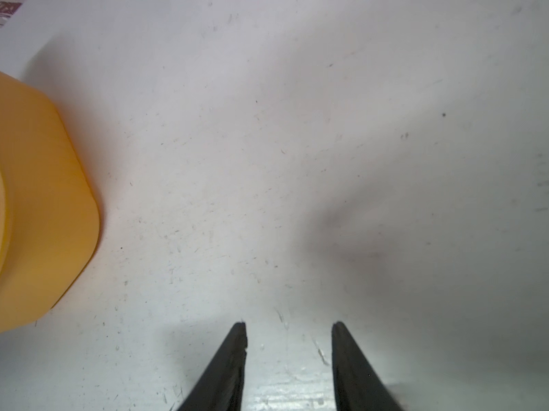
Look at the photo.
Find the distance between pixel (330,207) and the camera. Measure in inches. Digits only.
5.3
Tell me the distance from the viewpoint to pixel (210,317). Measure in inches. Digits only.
6.4
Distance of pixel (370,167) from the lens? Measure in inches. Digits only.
5.0
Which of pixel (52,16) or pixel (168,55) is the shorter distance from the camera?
pixel (168,55)
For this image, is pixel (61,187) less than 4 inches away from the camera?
No
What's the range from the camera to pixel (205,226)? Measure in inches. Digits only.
6.8
